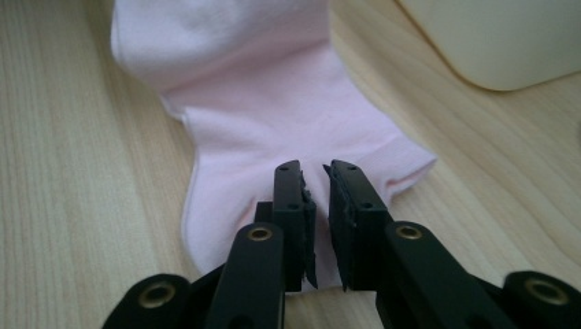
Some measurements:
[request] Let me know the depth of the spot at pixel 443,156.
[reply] 13.8cm
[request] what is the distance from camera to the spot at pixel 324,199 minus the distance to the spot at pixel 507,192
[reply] -3.1cm
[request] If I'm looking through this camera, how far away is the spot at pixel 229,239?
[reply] 9.6cm
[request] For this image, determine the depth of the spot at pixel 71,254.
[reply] 10.9cm
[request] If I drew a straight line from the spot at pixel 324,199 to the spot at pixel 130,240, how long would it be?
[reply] 7.5cm
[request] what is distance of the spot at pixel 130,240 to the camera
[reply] 11.2cm
